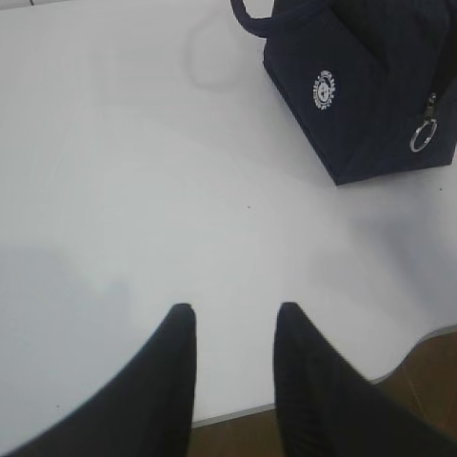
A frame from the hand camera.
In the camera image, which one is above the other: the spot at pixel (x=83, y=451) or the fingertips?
The fingertips
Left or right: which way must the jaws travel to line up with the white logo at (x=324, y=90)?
Right
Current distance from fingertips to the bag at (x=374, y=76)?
32.5 centimetres
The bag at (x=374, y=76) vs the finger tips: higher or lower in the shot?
Higher
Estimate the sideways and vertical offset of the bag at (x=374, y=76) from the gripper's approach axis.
11.7 centimetres right, 4.2 centimetres up
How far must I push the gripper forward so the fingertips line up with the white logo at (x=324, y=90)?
36.7 centimetres
